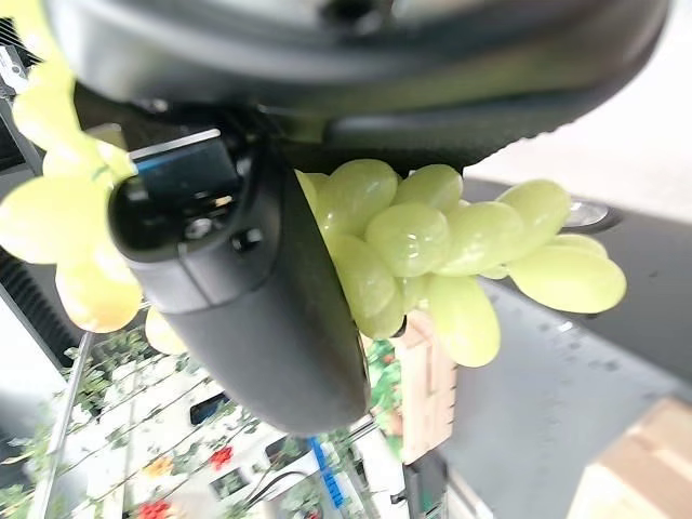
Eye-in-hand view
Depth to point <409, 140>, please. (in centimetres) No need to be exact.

Maybe 7cm.

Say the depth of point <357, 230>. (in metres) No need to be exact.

Close to 0.10m.

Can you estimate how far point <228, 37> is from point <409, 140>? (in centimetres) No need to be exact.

4cm

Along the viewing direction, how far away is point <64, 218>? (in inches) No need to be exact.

It's 4in away.

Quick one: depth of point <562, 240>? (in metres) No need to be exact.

The camera is 0.11m from point <562, 240>.

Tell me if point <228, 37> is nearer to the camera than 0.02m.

No

